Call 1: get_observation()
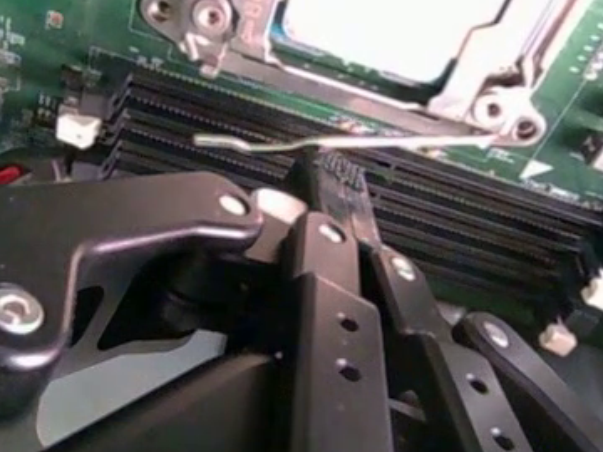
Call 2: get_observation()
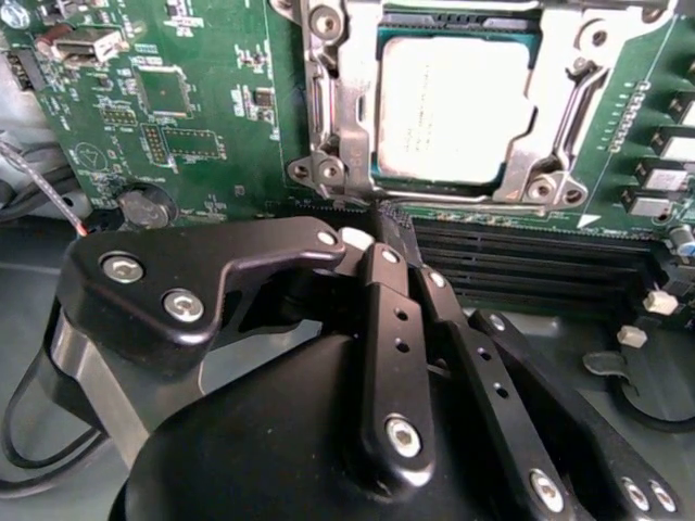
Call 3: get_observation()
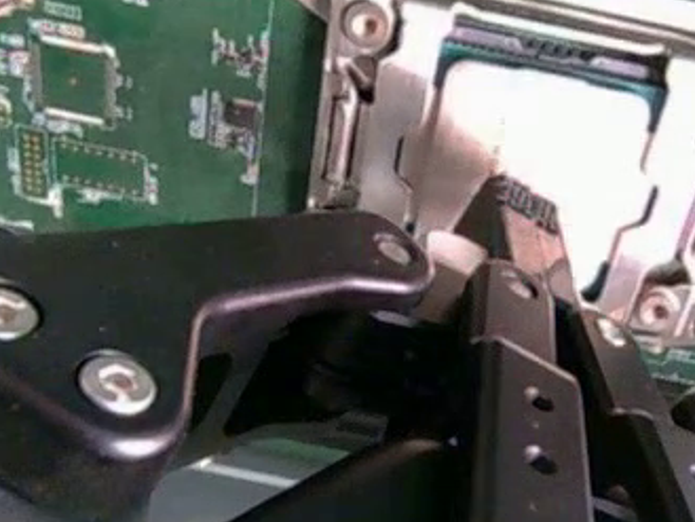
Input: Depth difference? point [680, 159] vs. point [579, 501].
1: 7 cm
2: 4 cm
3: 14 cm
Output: 1
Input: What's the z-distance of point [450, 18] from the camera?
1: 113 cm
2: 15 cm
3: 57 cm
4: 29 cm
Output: 2
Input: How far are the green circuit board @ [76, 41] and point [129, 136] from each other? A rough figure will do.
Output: 2 cm
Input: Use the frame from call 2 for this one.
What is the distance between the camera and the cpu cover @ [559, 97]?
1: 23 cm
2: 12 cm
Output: 2
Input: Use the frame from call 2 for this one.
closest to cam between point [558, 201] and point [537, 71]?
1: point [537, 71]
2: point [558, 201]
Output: 1
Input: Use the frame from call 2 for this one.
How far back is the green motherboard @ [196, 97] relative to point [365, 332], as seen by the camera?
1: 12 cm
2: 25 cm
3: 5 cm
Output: 3
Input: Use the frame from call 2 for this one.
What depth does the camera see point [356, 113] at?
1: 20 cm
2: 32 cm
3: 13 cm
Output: 3
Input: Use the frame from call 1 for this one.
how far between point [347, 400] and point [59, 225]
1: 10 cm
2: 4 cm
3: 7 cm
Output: 2
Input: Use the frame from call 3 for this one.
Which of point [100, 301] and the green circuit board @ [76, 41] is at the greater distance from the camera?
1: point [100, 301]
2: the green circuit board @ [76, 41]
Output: 2
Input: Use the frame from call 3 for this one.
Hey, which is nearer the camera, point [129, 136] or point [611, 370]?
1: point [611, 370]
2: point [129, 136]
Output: 1
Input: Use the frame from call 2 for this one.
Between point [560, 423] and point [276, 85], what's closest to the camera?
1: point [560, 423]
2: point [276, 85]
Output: 1
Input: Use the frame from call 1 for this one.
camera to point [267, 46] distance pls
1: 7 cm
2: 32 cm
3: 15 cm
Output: 3
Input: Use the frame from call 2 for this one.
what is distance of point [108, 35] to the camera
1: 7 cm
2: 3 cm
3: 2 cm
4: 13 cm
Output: 4
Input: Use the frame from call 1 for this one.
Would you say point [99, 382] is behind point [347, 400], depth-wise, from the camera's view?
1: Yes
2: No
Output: 1
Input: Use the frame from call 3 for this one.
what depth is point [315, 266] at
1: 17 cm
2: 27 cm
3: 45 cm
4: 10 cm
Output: 4
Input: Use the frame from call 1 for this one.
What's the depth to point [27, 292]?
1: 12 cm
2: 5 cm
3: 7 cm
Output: 3
